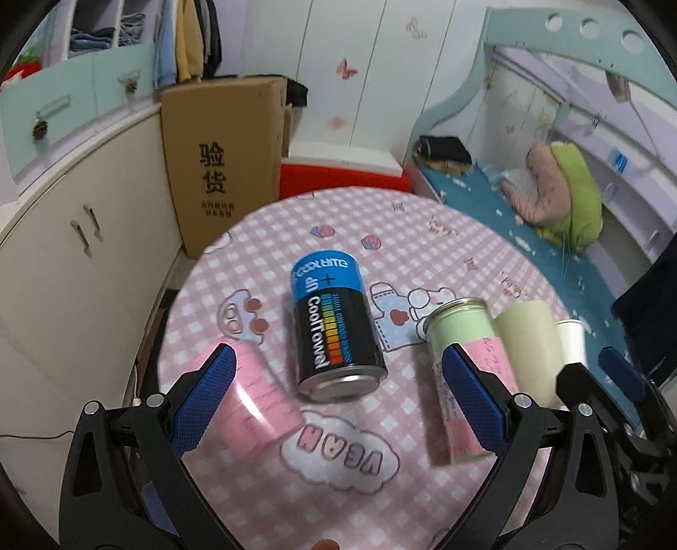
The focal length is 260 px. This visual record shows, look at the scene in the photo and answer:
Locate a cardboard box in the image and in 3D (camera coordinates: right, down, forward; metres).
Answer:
(220, 161), at (-0.434, -0.408, 0.826)

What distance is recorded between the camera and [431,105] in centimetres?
130.3

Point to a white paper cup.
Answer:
[571,343]

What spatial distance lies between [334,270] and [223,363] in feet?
0.40

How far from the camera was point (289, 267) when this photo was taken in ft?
0.94

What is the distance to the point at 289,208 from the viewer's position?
366 millimetres

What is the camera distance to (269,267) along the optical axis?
28.2 cm

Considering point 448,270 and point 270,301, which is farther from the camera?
point 448,270

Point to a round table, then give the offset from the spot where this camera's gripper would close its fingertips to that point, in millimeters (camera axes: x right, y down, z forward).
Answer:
[423,237], offset (126, -86, 239)

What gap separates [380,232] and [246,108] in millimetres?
686

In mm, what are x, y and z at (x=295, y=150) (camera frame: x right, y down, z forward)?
(-233, -661, 1296)

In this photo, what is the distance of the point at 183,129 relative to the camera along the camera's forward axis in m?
0.71

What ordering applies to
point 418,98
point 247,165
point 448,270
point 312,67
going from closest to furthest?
point 448,270 → point 247,165 → point 312,67 → point 418,98

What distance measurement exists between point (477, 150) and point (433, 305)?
176.0 centimetres

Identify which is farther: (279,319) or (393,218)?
(393,218)

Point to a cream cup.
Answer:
(529,343)

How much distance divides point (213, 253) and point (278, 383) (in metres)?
0.19

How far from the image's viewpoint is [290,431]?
131 millimetres

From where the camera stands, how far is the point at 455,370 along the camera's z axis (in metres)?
0.10

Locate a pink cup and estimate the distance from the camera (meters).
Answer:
(258, 402), 0.132 meters

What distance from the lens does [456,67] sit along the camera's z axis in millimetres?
1091

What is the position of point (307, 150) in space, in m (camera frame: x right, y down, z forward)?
(-0.171, -0.672, 1.325)
